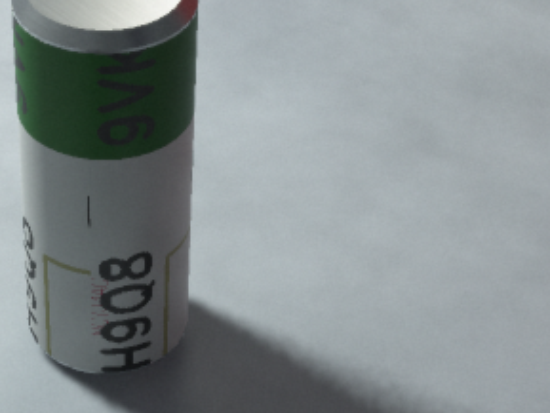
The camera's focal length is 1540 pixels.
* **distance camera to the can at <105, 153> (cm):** 43.5
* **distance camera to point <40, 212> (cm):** 45.9
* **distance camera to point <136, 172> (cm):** 44.2
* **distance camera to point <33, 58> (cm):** 42.2
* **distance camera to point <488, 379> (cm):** 51.0
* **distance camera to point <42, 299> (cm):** 48.3
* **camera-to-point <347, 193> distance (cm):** 57.6
